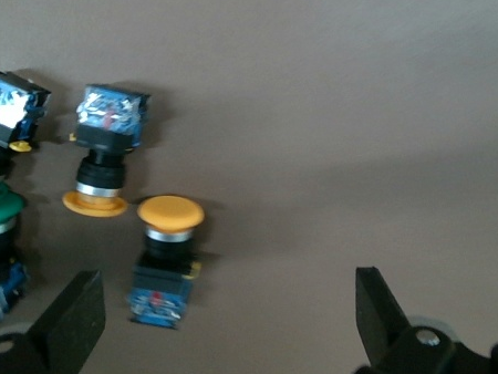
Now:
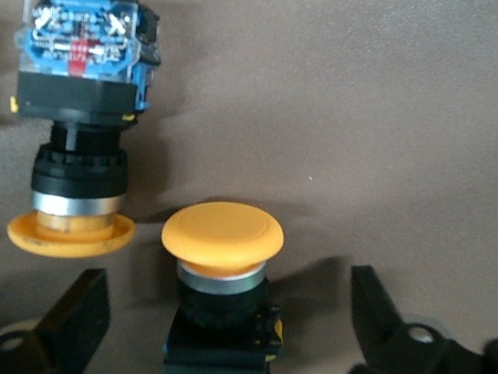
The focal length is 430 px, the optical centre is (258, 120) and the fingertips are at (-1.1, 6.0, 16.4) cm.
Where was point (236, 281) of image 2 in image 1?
[175, 236]
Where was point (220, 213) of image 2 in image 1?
[171, 202]
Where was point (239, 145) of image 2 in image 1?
[186, 167]
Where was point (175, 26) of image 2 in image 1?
[158, 100]
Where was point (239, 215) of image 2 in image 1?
[181, 204]
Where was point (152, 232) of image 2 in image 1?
[135, 207]
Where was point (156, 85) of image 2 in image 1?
[145, 131]
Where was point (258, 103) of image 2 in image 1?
[198, 146]
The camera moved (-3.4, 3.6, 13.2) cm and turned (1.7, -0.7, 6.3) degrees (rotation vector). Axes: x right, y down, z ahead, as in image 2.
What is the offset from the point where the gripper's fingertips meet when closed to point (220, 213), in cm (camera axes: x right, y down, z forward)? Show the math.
In image 1: (171, 202)
Lens distortion: small
With the camera's turn undone = (171, 202) rotated by (-1.7, 0.7, -6.3) degrees = (186, 224)
Shift in x = 186 - 220 = -34 px
Pixels from centre = 186 - 258 = -72 px
Depth = (focal length * move right - pixels from centre * move ahead) / shift = (430 * (-3.4) - (-72) * 13.2) / (-34) = (-1462 - (-950.4)) / (-34) = -511.6 / (-34) = 15.0 cm
Right of the camera = (x - centre x) * depth / focal length = (220 - 258) * 15.0 / 430 = -1.3 cm
Down from the camera = (y - centre y) * depth / focal length = (213 - 120) * 15.0 / 430 = 3.2 cm
Offset = (right, down, depth) - fingertips = (-1.3, 3.2, 15.0) - (-1.1, 6.0, 16.4) = (-0.2, -2.8, -1.4) cm
Is that point where the fingertips would close? no
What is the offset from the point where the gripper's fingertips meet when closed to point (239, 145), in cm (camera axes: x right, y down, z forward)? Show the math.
In image 1: (186, 167)
Lens distortion: small
With the camera's turn undone = (186, 167) rotated by (-1.7, 0.7, -6.3) degrees = (197, 187)
Shift in x = 197 - 239 = -42 px
Pixels from centre = 197 - 258 = -61 px
Depth = (focal length * move right - pixels from centre * move ahead) / shift = (430 * (-3.4) - (-61) * 13.2) / (-42) = (-1462 - (-805.2)) / (-42) = -656.8 / (-42) = 15.6 cm
Right of the camera = (x - centre x) * depth / focal length = (239 - 258) * 15.6 / 430 = -0.7 cm
Down from the camera = (y - centre y) * depth / focal length = (145 - 120) * 15.6 / 430 = 0.9 cm
Offset = (right, down, depth) - fingertips = (-0.7, 0.9, 15.6) - (-1.1, 6.0, 16.4) = (0.4, -5.1, -0.8) cm
Is that point where the fingertips would close? no
